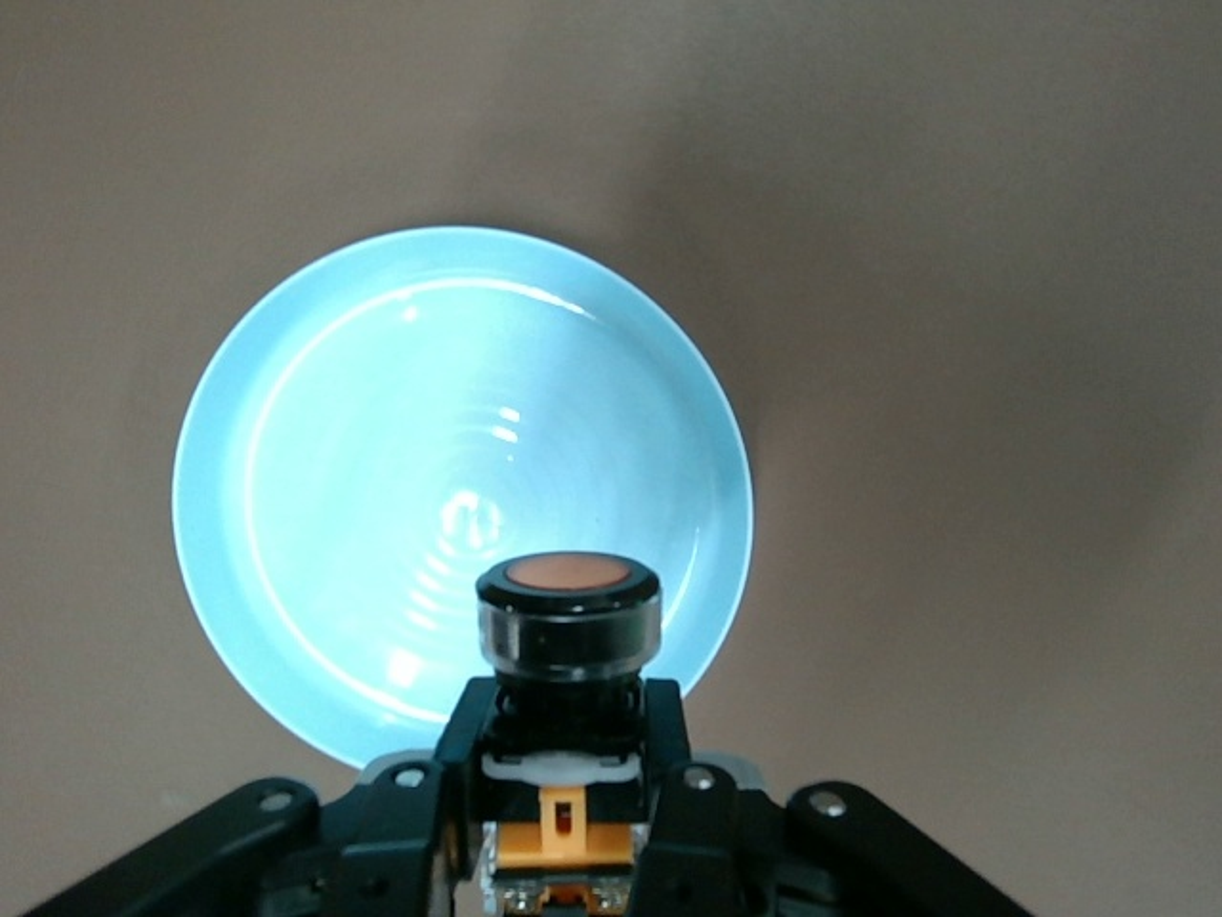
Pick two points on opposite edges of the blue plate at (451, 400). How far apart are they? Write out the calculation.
Real size ≈ 18.2 cm
Opposite edges: (178, 545), (731, 418)
Apparent size = √((731 − 178)² + (545 − 418)²) = 567 px
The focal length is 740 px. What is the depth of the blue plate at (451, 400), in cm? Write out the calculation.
Depth = focal length × real size ÷ apparent size = 740 × 18.2 ÷ 567 = 23.8 cm
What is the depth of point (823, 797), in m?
0.110
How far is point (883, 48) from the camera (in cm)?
23.4
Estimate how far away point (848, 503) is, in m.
0.260
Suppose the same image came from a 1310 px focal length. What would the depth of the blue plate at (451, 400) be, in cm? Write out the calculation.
Depth = focal length × real size ÷ apparent size = 1310 × 18.2 ÷ 567 = 42.0 cm
